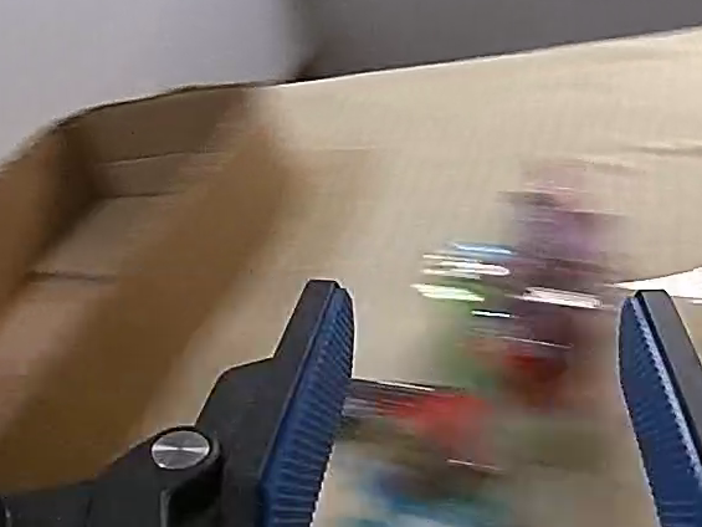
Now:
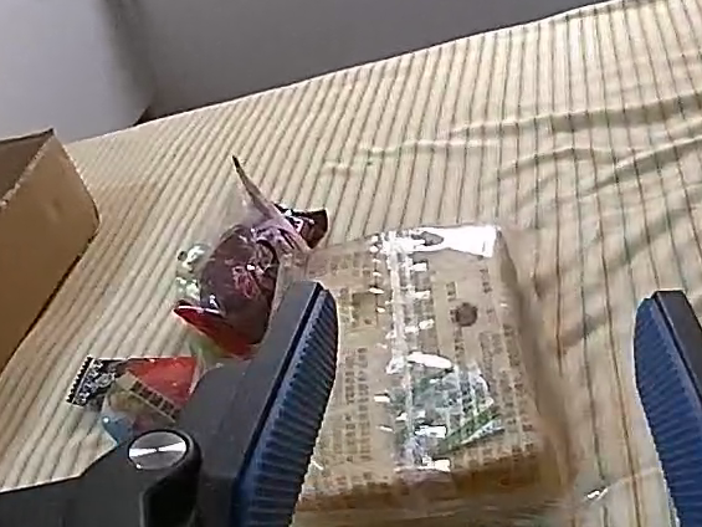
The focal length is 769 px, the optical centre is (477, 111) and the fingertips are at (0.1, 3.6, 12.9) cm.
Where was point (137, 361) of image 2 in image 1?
[387, 390]
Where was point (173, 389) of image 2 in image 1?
[442, 431]
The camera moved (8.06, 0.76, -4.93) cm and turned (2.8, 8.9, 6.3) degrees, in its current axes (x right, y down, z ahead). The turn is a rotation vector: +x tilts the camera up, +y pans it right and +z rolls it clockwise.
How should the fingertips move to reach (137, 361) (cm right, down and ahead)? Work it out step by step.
In image 1: (387, 390)
Lens distortion: too large to triangulate
Depth by eye ~ 28.0 cm
Right of the camera ~ -13.9 cm
Down from the camera ~ 10.2 cm
Offset = (right, down, depth) - fingertips = (-13.9, 10.2, 28.0) - (0.1, 3.6, 12.9) = (-14.0, 6.6, 15.1) cm
Between the fingers? no
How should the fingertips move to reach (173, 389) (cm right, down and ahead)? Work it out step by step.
In image 1: (442, 431)
Lens distortion: too large to triangulate
Depth by eye ~ 25.2 cm
Right of the camera ~ -11.1 cm
Down from the camera ~ 10.2 cm
Offset = (right, down, depth) - fingertips = (-11.1, 10.2, 25.2) - (0.1, 3.6, 12.9) = (-11.2, 6.6, 12.3) cm
Between the fingers? no
